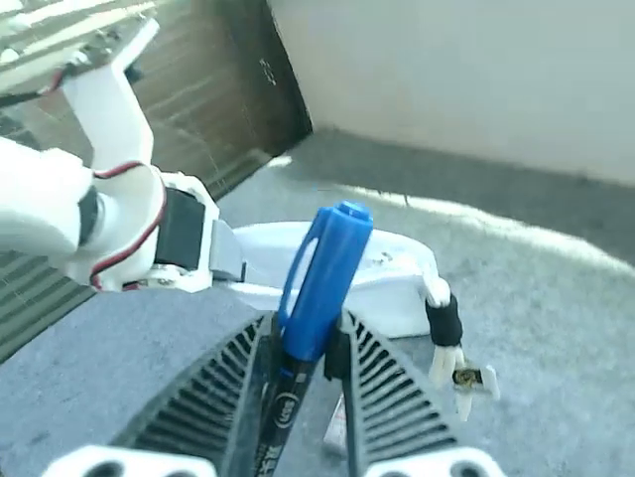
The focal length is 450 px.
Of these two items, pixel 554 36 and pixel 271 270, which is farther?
pixel 554 36

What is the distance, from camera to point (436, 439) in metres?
0.082

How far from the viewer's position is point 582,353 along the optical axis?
0.333m

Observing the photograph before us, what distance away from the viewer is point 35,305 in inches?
27.42

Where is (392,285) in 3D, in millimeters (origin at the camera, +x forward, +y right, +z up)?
(230, 33, -24)

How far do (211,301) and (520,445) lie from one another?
0.355 metres

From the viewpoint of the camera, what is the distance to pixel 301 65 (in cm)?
73.0

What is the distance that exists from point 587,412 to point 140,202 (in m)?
0.307

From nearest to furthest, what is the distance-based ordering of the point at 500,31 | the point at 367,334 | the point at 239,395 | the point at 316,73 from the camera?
1. the point at 239,395
2. the point at 367,334
3. the point at 500,31
4. the point at 316,73

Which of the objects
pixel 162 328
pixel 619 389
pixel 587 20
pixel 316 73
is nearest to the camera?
pixel 619 389

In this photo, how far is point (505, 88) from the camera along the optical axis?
0.488m

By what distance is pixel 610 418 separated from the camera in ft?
0.963

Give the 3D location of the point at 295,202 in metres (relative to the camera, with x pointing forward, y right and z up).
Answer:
(0.638, -0.048, 0.052)

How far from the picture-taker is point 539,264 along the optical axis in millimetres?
409

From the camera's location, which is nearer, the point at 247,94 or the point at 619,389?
the point at 619,389

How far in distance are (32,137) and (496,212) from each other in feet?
2.064

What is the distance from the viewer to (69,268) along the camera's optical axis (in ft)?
0.591

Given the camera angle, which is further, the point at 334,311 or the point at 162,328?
the point at 162,328

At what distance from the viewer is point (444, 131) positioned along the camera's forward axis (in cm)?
59.0

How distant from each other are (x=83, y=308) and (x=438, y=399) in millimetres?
626

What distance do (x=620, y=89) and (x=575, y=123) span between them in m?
0.056

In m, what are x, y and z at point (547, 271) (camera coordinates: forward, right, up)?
(0.400, 0.195, -0.029)

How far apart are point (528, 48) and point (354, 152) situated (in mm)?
301
